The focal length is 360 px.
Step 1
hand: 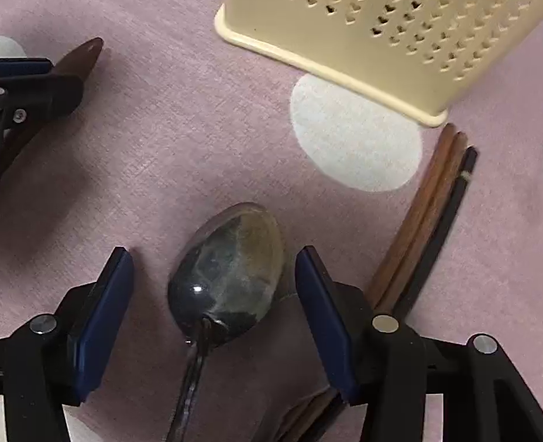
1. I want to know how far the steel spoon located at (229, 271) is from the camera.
The camera sees the steel spoon located at (229, 271) at a depth of 0.116m.
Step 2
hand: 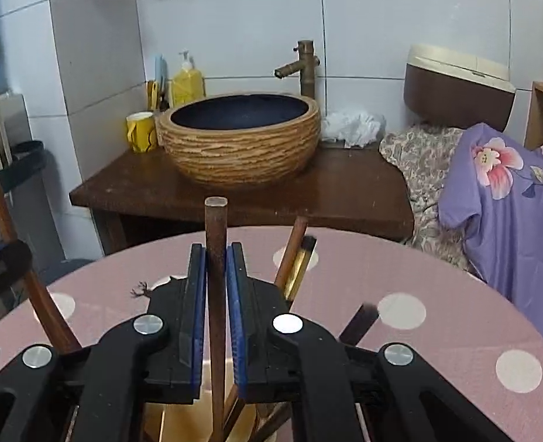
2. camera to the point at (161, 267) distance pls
The image puts the point at (161, 267) at a depth of 0.560m.
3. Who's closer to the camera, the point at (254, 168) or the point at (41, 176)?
Of the point at (254, 168) and the point at (41, 176), nearest the camera position is the point at (254, 168).
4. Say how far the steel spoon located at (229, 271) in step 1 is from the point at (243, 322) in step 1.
The straight-line distance between the steel spoon located at (229, 271) in step 1 and the point at (243, 322) in step 1 is 0.017m.
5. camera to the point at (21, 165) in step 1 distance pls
The range from the camera to the point at (21, 165) in step 1 is 0.121m.
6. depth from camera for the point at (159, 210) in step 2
The camera is separated from the point at (159, 210) in step 2 by 0.751m.
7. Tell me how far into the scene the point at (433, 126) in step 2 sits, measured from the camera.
The point at (433, 126) in step 2 lies at roughly 0.827m from the camera.
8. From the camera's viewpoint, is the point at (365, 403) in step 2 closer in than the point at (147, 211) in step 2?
Yes.
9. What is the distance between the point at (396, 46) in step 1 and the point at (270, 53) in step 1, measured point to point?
The segment joining the point at (396, 46) in step 1 and the point at (270, 53) in step 1 has a length of 0.061m.
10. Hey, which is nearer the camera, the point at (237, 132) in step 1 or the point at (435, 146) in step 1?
From the camera's viewpoint, the closer of the point at (237, 132) in step 1 and the point at (435, 146) in step 1 is the point at (237, 132) in step 1.
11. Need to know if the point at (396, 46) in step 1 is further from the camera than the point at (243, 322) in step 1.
Yes.
